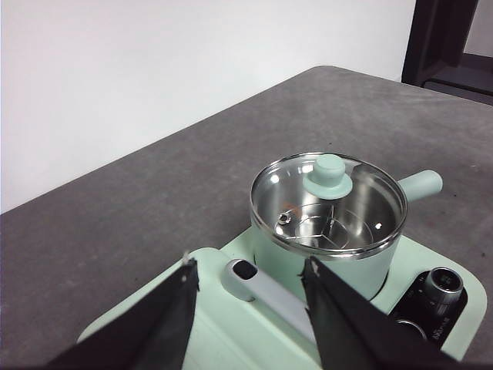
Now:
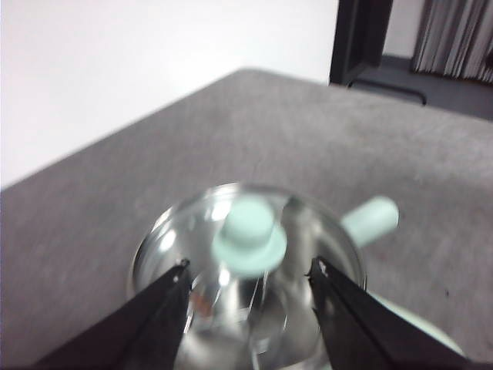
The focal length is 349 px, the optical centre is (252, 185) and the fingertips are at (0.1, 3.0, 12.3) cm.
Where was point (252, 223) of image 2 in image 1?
[331, 168]
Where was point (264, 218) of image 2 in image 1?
[339, 166]
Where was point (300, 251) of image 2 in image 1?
[360, 202]
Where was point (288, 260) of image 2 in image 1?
[348, 210]
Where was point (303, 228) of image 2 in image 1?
[364, 186]
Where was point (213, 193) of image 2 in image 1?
[302, 156]
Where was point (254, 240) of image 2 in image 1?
[332, 178]
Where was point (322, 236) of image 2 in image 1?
[378, 191]
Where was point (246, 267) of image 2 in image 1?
[325, 195]
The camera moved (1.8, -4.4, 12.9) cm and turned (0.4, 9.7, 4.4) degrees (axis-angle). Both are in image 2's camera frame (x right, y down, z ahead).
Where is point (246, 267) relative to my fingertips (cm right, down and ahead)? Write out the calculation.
Same point in image 1: (325, 195)
Lens distortion: small
Without the rotation = (325, 195) rotated by (-0.4, -9.7, -4.4) degrees = (266, 194)
Disparity in y = 194 − 267 = -73 px
Pixels from centre = 194 − 185 = 9 px
Depth = (focal length × move down − pixels from centre × move ahead) / disparity = (349 × (-4.4) − 9 × 12.9) / (-73) = (-1535.6 − 116.1) / (-73) = -1651.7 / (-73) = 22.6 cm
Right of the camera = (x − centre x) × depth / focal length = (246 − 252) × 22.6 / 349 = -0.4 cm
Down from the camera = (y − centre y) × depth / focal length = (267 − 185) × 22.6 / 349 = 5.3 cm
Offset = (right, down, depth) − fingertips = (-0.4, 5.3, 22.6) − (0.1, 3.0, 12.3) = (-0.5, 2.3, 10.3) cm
Would the fingertips close on that exact spot? no
